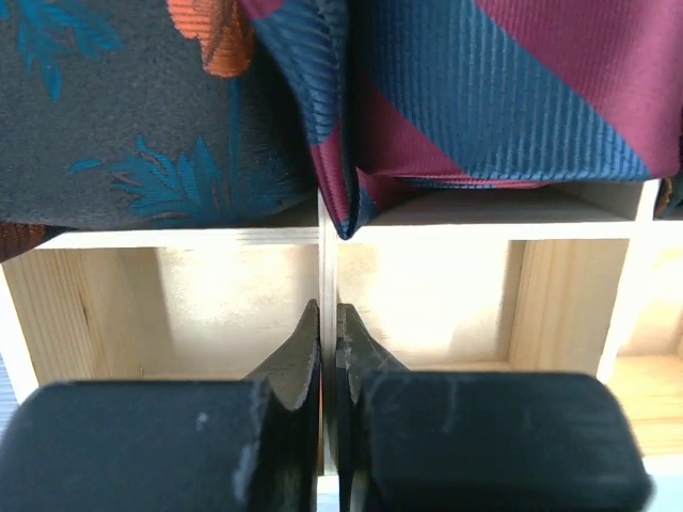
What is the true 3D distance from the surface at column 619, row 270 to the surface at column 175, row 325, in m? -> Close to 0.153 m.
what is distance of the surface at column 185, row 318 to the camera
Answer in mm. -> 166 mm.
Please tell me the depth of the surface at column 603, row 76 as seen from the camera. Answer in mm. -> 57 mm or so.
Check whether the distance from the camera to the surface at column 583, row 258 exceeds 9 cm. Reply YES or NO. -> YES.
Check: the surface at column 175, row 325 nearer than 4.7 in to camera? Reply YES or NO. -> NO.
